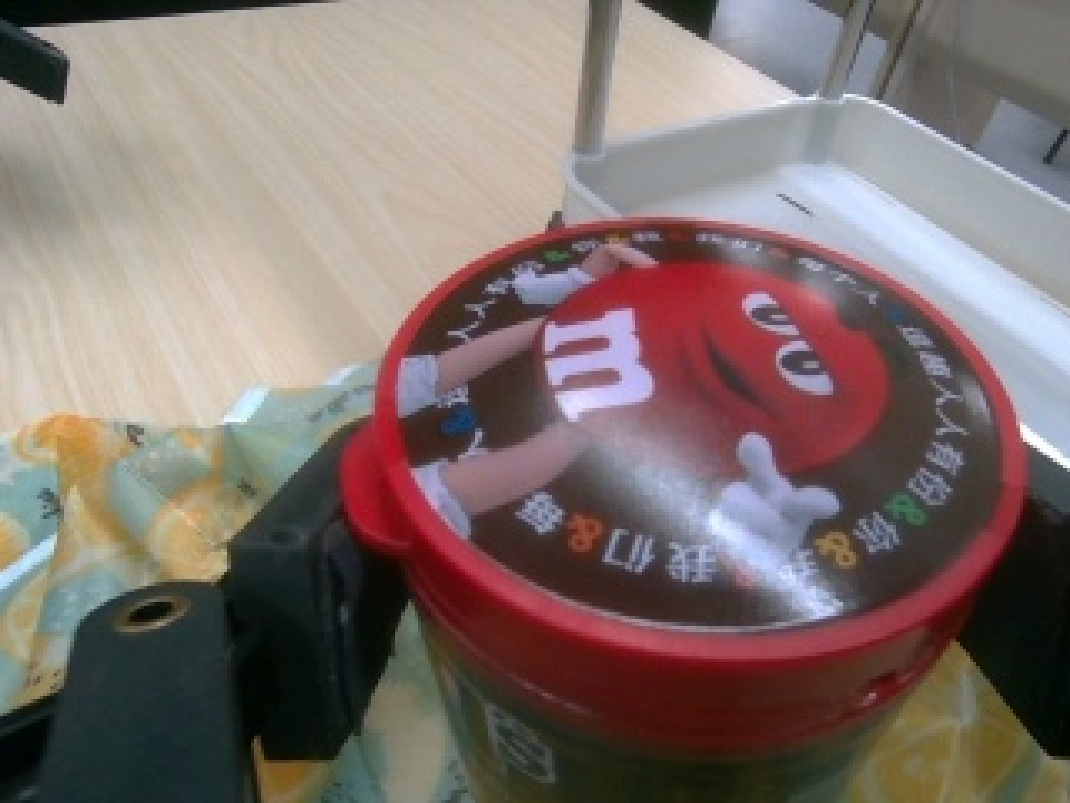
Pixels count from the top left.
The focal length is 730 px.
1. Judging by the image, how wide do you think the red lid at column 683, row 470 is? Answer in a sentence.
The breadth of the red lid at column 683, row 470 is about 6.3 centimetres.
